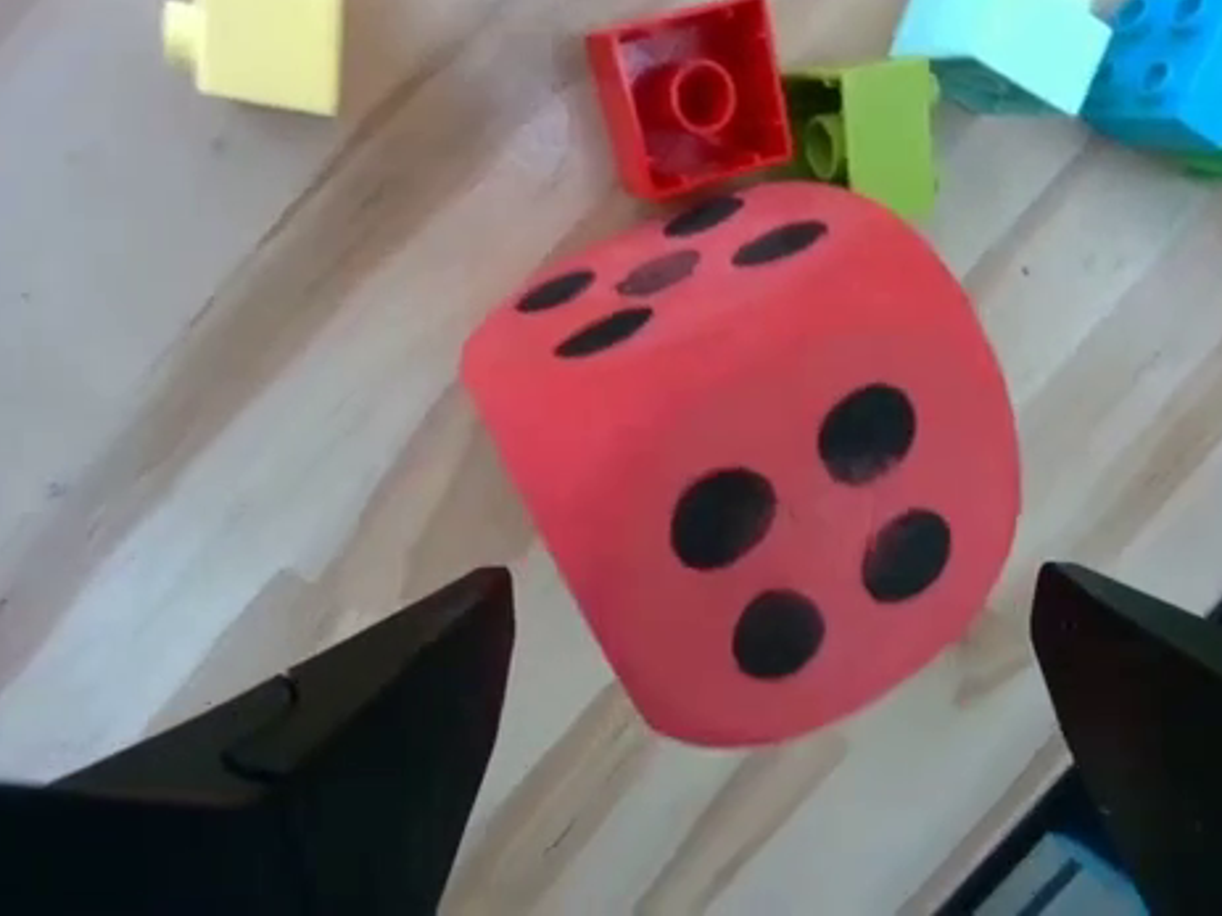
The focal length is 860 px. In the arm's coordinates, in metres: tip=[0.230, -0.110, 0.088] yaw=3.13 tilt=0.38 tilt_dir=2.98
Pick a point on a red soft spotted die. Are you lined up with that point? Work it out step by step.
Red soft spotted die: pixel (750, 455)
Where the gripper would land: (736, 543)
Error right in the image ≈ 0.003 m
Error up in the image ≈ 0.013 m
Image right, in the arm's axes = (cos(yaw), sin(yaw)) = (cos(3.13), sin(3.13)) = (-1.000, 0.012)
Image up, in the arm's axes = (-sin(yaw), cos(yaw)) = (-0.012, -1.000)
Move = error right × image right + error up × image up = 0.003 × (-1.000, 0.012) + 0.013 × (-0.012, -1.000) = (-0.003, -0.013) m
New position = tip + move = (0.230, -0.110) + (-0.003, -0.013) = (0.227, -0.123) m
Length of the move = √((-0.003)² + (-0.013)²) = 0.013 m
Lined up (within 0.02 m)? 0.013 < 0.02, so yes
